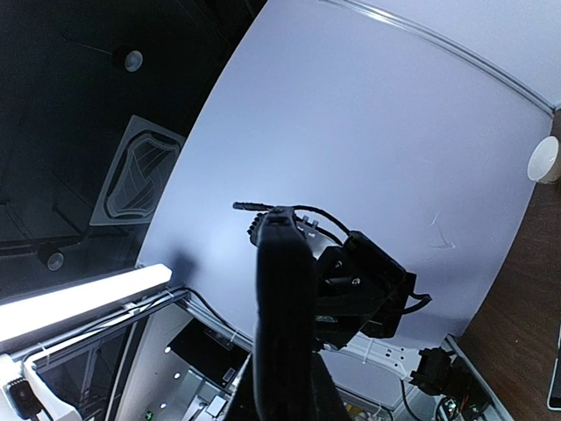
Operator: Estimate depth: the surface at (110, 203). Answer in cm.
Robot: 215.6 cm
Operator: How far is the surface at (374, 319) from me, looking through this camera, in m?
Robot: 0.328 m
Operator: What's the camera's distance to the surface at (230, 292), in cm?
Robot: 80.0 cm
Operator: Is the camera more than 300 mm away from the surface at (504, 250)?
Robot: yes
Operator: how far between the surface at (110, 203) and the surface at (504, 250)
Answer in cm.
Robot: 253.1 cm
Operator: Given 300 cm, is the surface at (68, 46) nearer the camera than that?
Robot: yes
